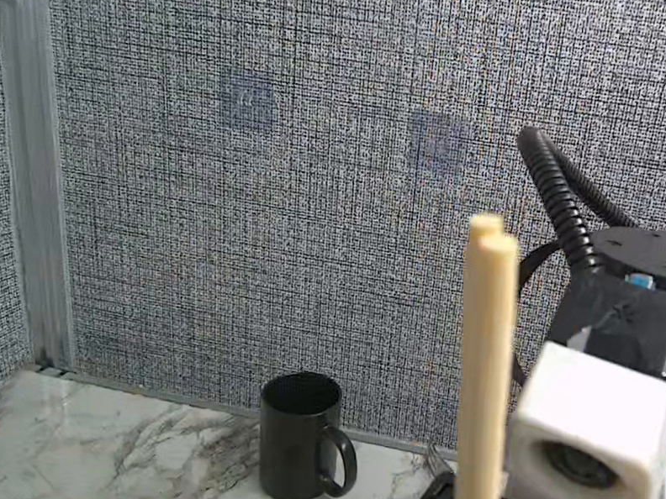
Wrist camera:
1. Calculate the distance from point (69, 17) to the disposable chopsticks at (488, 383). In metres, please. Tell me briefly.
The distance separating point (69, 17) and the disposable chopsticks at (488, 383) is roughly 0.794 m.
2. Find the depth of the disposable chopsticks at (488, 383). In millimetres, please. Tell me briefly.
The range from the camera to the disposable chopsticks at (488, 383) is 63 mm.
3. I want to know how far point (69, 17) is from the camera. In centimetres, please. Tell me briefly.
From where the picture was taken, point (69, 17) is about 73.9 cm away.
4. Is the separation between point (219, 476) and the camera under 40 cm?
Nope
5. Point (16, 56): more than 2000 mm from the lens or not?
Nope
